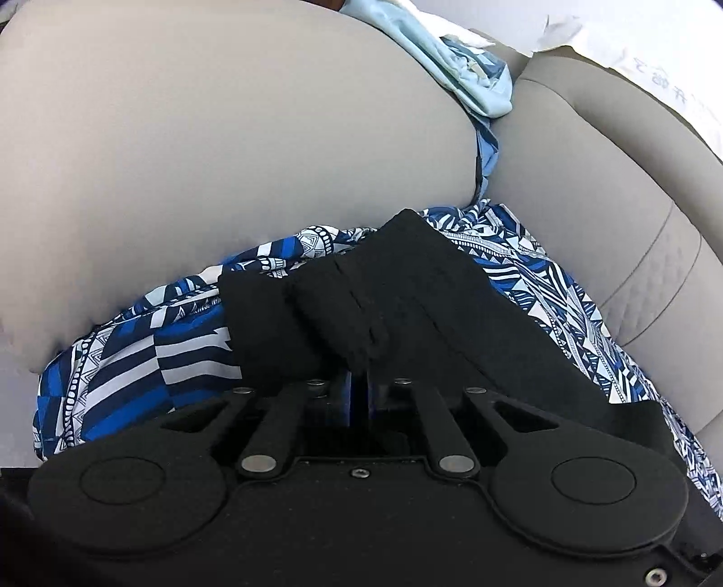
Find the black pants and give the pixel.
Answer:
(407, 293)

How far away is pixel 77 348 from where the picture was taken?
0.127 m

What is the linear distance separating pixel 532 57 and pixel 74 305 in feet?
2.355

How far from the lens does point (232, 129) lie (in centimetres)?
18.2

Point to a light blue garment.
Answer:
(465, 72)

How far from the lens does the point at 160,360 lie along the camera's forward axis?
0.485 ft

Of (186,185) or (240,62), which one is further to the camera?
(240,62)

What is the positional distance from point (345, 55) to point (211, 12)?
139 mm

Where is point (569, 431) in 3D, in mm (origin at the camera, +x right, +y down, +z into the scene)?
(50, 35, 63)

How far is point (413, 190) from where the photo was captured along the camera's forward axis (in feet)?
1.100

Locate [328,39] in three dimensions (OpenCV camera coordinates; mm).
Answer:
(-31, -237, 262)

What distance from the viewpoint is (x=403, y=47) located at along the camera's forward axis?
1.232 ft

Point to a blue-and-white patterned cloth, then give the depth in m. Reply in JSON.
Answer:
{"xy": [148, 356], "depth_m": 0.146}

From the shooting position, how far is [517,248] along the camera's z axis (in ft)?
1.409

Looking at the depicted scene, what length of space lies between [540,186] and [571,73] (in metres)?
0.228

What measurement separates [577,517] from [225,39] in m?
0.290

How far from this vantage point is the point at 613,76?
35.6 centimetres

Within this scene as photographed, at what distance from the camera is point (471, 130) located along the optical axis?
0.438 meters

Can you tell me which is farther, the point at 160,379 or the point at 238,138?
the point at 238,138

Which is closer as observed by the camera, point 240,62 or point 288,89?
point 240,62
